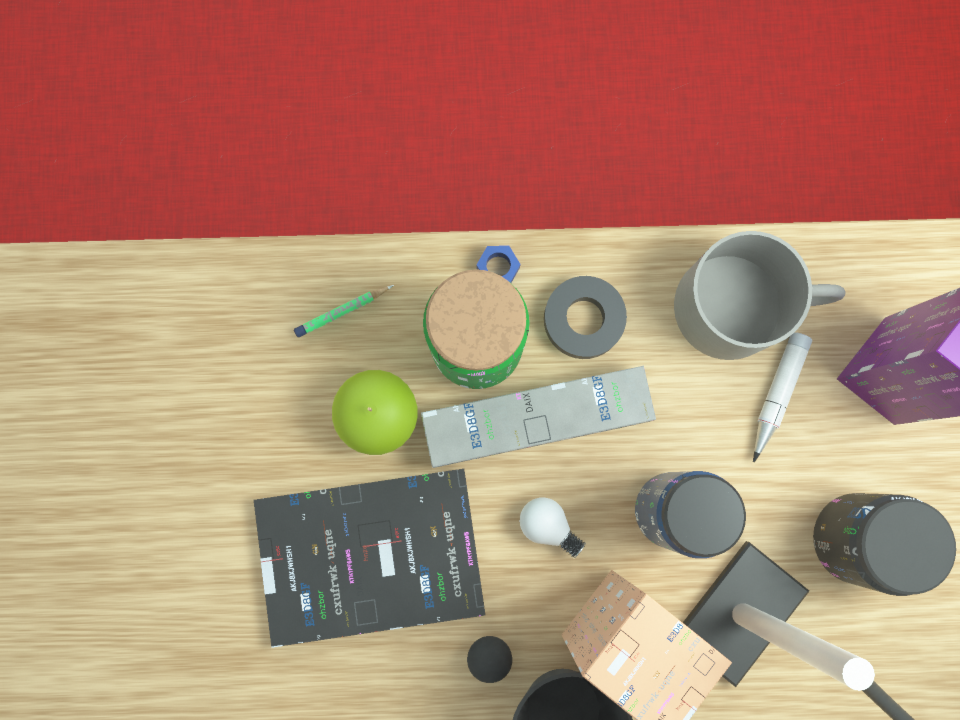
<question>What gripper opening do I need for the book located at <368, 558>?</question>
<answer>12.0 cm</answer>
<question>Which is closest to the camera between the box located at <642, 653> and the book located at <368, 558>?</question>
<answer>the box</answer>
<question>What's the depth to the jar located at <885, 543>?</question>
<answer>75.0 cm</answer>
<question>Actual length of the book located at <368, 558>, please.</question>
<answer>17.5 cm</answer>
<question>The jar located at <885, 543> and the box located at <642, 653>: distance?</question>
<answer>21.3 cm</answer>
